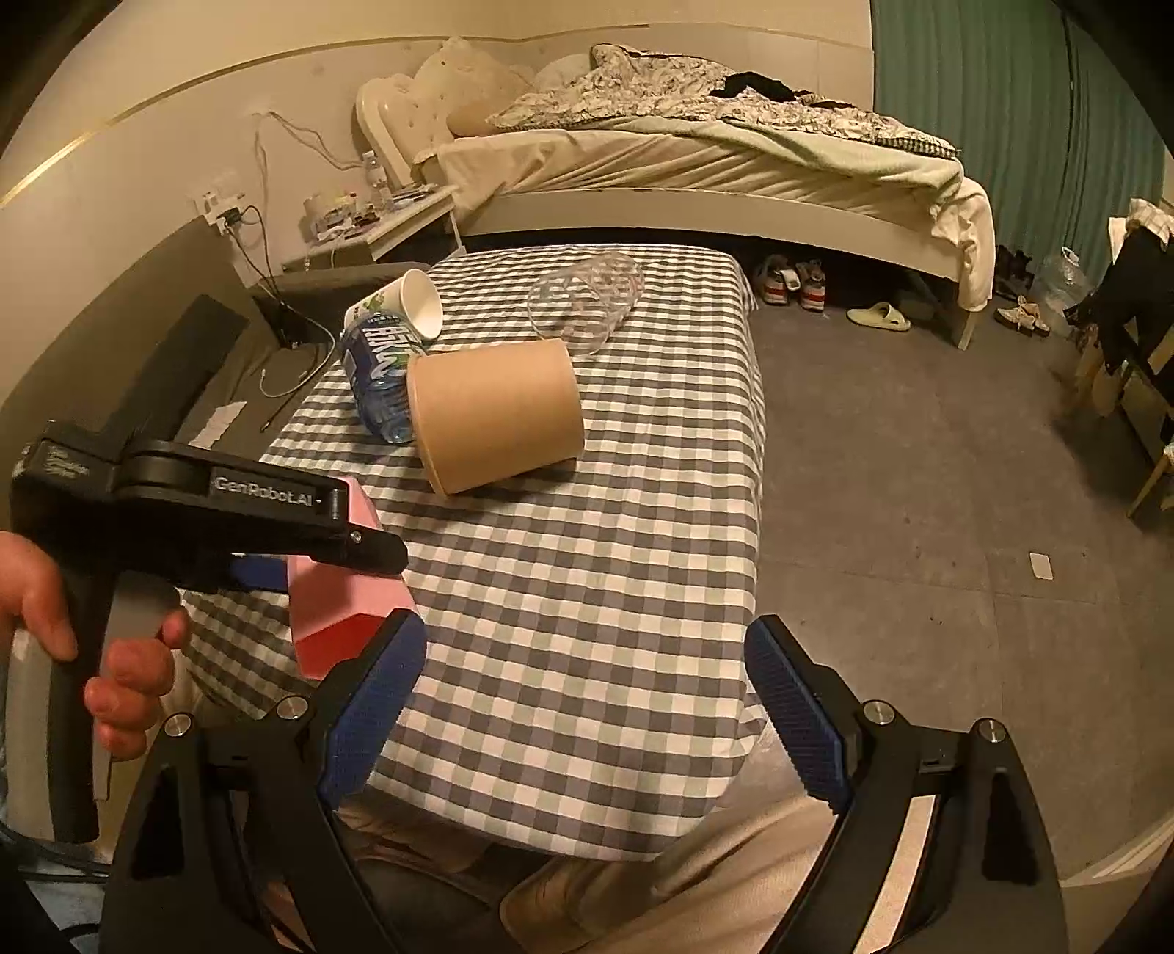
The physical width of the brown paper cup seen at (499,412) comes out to 8.8 cm.
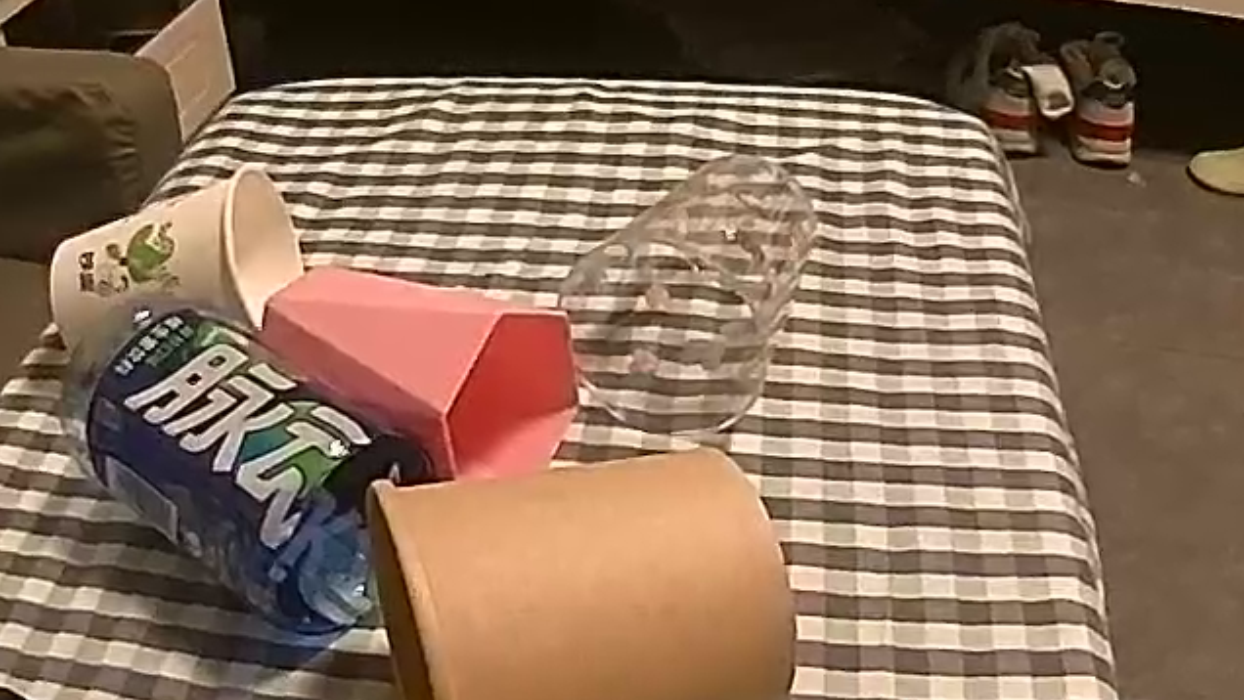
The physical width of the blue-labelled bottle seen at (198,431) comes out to 5.7 cm.
